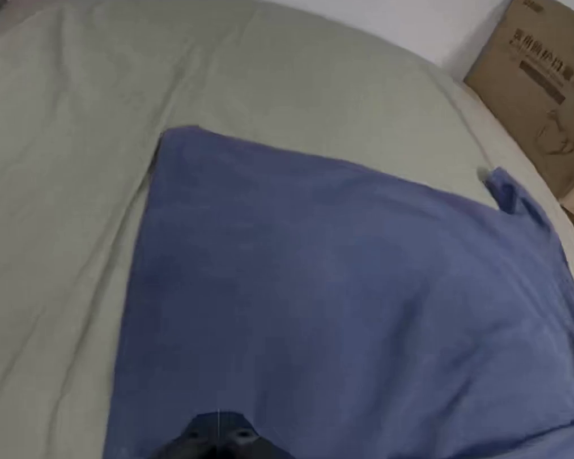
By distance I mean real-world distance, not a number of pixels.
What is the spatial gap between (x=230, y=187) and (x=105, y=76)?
0.752 ft

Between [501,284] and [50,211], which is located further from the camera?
[501,284]

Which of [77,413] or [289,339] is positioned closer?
[77,413]

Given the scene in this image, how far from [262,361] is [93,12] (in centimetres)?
67.6

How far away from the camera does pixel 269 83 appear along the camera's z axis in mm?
390

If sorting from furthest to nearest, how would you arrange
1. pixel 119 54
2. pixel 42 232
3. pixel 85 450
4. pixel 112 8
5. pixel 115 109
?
pixel 112 8 → pixel 119 54 → pixel 115 109 → pixel 42 232 → pixel 85 450

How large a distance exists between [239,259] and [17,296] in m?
0.14

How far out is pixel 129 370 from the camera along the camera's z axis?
0.14 m

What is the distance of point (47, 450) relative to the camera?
97mm

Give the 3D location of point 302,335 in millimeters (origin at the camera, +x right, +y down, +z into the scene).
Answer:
(11, 61, 182)

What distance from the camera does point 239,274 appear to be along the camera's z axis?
19.0 cm

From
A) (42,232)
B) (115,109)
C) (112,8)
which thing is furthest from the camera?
(112,8)

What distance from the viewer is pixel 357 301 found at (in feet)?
0.70

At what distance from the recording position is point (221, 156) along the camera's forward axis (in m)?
0.25

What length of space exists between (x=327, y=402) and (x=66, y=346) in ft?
0.49

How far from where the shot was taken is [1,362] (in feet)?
0.37

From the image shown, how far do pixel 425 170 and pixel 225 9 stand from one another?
54.6 cm

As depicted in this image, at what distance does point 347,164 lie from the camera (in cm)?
31.5

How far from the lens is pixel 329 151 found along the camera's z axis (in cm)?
32.8

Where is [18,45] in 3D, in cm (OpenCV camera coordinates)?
(-37.8, -30.9, 32.7)

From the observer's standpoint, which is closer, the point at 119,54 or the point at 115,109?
the point at 115,109

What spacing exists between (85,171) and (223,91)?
0.19m

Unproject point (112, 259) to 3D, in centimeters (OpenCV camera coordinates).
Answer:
(-10.5, 1.6, 17.5)
